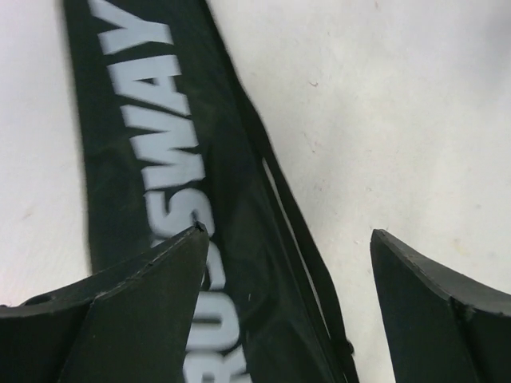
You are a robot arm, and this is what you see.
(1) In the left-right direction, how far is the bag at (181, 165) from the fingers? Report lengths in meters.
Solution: Looks like 0.098 meters to the left.
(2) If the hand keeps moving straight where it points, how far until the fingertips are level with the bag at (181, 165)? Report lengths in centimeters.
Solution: The bag at (181, 165): 12.7 centimeters.
